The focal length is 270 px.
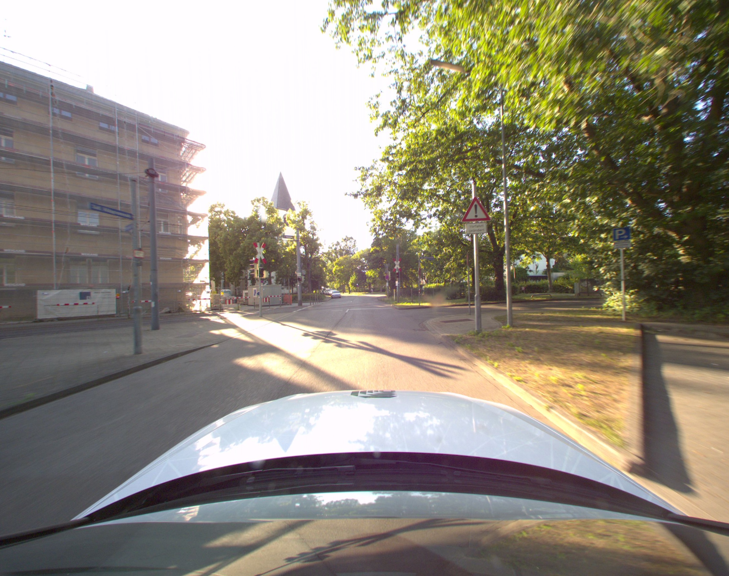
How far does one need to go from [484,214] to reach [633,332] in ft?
15.8

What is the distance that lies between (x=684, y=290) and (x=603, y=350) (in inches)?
231

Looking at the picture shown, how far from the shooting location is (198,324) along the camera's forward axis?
13.5m

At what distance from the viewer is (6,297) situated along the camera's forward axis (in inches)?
663

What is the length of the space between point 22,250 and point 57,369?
20147 millimetres

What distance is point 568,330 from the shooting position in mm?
7555

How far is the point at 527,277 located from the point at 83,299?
5866cm

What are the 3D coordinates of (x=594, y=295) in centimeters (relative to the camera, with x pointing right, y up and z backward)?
(1787, -69, -2169)

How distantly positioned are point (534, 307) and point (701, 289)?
735 cm

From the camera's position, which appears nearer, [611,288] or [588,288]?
[611,288]

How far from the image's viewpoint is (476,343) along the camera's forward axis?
6.88 metres

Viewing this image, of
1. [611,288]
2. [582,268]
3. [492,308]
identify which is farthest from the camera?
[492,308]

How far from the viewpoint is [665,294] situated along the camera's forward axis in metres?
8.52

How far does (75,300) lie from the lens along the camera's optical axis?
17.6 metres

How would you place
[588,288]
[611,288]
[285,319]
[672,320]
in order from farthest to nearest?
[588,288]
[285,319]
[611,288]
[672,320]

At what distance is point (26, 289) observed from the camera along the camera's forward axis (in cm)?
1757

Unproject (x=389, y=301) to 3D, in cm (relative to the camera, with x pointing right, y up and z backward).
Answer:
(206, -156, -2864)

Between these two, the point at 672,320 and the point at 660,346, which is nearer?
the point at 660,346

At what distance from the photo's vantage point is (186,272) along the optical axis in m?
22.6

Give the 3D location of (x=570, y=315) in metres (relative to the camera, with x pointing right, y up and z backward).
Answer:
(7.96, -1.13, -10.79)

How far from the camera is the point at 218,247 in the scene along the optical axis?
55.6 meters

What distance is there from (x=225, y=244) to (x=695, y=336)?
53.1 metres

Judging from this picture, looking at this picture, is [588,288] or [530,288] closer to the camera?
[588,288]
